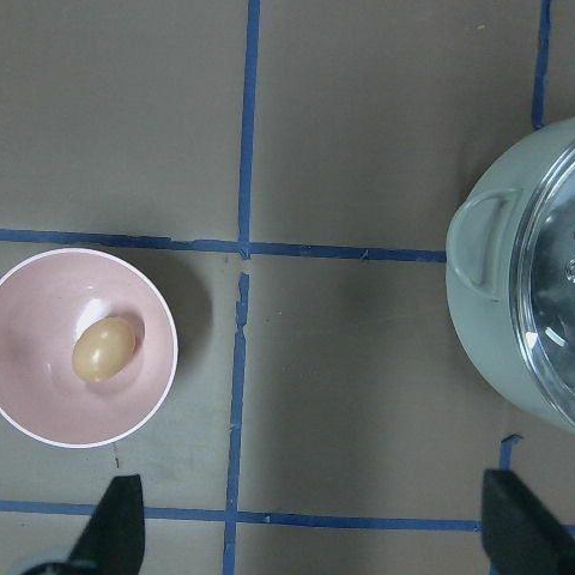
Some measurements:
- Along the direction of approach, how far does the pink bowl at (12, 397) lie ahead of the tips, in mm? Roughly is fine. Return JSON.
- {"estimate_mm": 265}
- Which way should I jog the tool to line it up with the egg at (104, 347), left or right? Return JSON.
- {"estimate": "left"}
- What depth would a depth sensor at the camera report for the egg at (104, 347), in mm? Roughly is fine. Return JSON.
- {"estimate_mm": 442}
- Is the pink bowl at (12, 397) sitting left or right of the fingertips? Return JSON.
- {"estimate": "left"}
